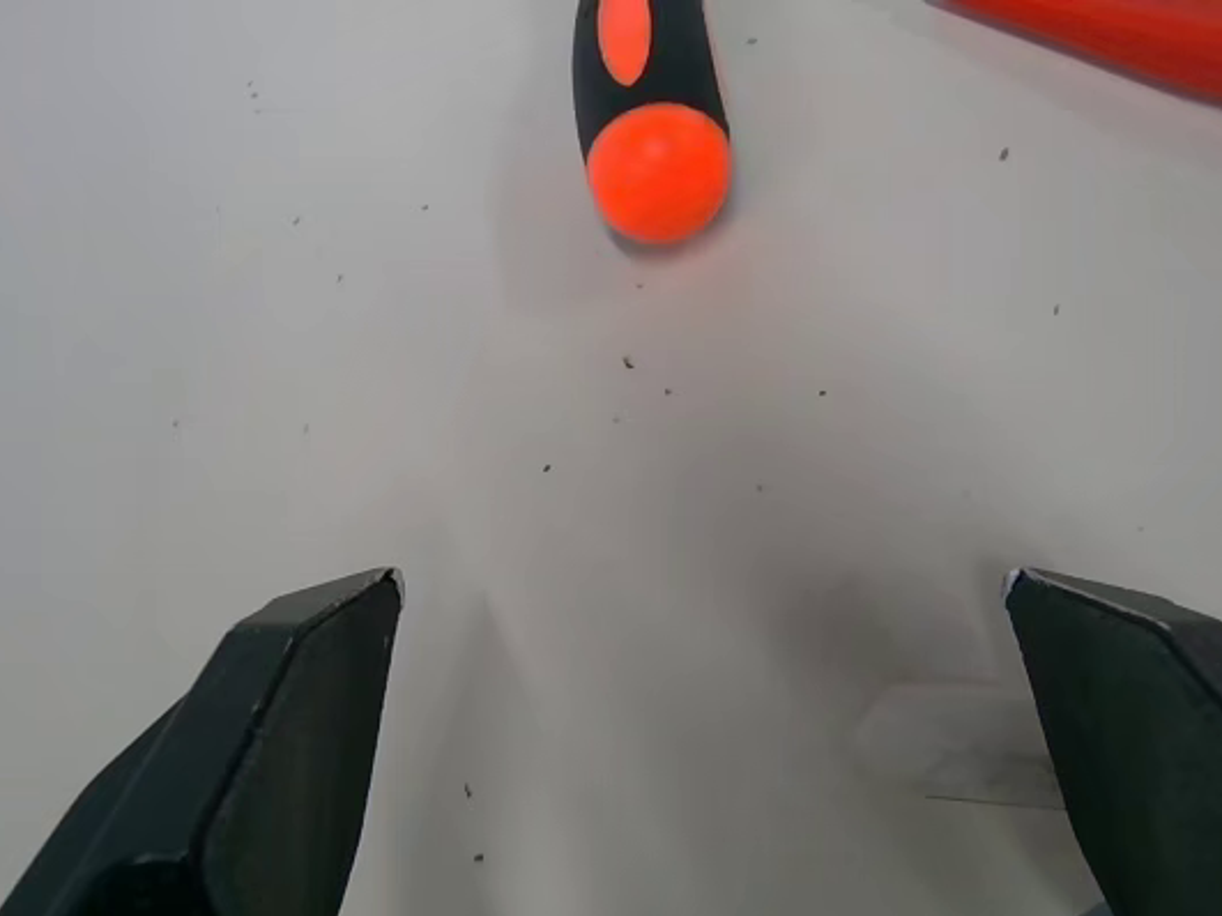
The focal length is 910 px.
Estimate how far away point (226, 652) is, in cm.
7.2
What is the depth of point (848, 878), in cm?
9.9
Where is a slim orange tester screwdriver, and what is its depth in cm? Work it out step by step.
Location: (647, 102)
Endpoints: (578, 128), (724, 109)
Span in pixels = sqrt((724 - 578)**2 + (128 - 109)**2) = 147 px
Actual span ~ 2.4 cm
Distance from the camera = focal length * actual span / span in pixels = 910 * 2.4 / 147 = 14.9 cm
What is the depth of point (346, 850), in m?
0.082
